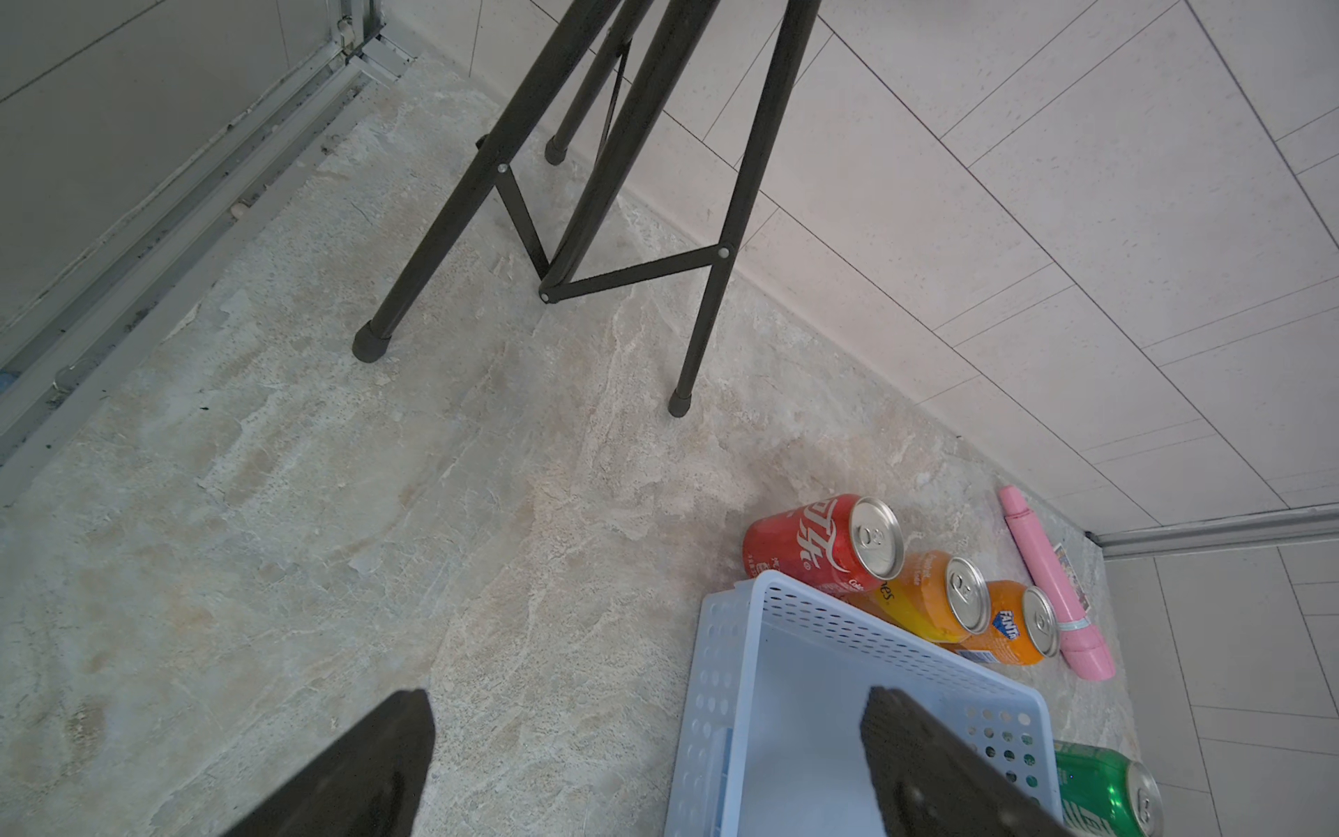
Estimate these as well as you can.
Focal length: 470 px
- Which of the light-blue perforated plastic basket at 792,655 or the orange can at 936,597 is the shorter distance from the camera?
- the orange can
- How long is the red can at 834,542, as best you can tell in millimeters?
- roughly 117 millimetres
